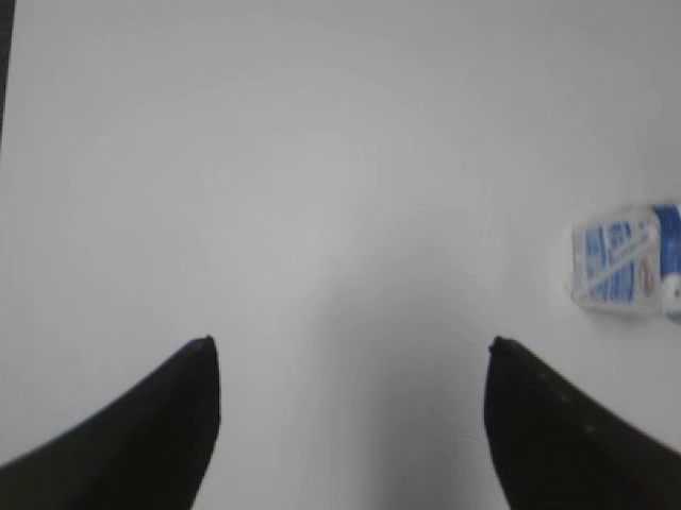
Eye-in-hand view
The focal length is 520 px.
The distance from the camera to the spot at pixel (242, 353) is 39cm.
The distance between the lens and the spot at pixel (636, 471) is 7cm.
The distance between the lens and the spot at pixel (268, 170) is 40cm.
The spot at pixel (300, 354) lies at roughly 39cm from the camera.
